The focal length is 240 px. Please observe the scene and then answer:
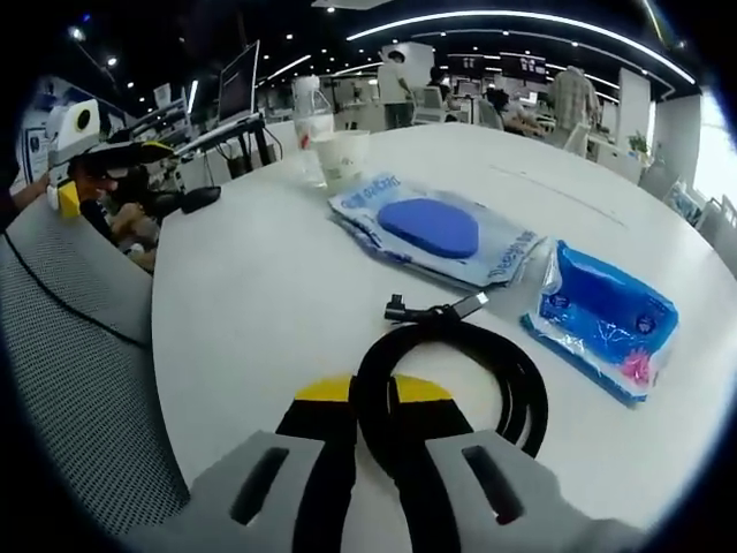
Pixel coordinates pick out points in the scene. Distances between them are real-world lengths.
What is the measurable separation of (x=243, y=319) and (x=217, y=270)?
93 mm

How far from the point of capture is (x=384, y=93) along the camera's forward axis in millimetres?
2928

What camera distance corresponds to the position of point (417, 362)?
136mm

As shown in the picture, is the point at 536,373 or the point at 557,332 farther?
the point at 557,332

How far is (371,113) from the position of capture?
4015 millimetres

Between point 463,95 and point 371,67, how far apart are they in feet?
9.795

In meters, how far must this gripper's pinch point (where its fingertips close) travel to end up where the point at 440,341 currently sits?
0.037

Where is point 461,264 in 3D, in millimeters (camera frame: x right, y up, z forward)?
(69, 6, 182)

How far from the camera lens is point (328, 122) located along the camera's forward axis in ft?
0.997

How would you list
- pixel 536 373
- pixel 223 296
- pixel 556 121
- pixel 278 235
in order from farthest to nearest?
pixel 556 121, pixel 278 235, pixel 223 296, pixel 536 373

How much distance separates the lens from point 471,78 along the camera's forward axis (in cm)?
241.7

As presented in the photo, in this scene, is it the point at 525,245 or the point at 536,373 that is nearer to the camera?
the point at 536,373

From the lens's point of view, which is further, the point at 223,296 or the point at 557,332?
the point at 223,296

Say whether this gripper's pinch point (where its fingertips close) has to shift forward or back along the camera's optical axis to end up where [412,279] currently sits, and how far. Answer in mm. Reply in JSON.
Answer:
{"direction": "forward", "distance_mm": 61}

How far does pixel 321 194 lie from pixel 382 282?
0.687 ft

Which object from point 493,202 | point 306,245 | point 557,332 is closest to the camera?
point 557,332

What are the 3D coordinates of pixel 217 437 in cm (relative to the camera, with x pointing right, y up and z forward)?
(-9.4, -9.9, 9.8)

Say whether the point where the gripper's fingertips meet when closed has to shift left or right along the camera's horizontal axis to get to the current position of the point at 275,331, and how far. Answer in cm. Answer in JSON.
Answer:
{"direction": "left", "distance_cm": 8.1}

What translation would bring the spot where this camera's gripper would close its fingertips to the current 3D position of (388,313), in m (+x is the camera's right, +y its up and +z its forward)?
(-0.001, 0.029, 0.026)

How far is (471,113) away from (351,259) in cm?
347.4

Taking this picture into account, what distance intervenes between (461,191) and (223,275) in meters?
0.312

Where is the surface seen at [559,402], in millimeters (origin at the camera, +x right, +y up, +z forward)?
(111, -78, 98)

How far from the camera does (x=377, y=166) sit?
0.415 meters

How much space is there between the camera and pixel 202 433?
98 mm

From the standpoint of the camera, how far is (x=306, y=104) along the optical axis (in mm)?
282

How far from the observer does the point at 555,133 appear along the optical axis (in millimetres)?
1612

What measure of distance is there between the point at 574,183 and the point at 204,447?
648 millimetres
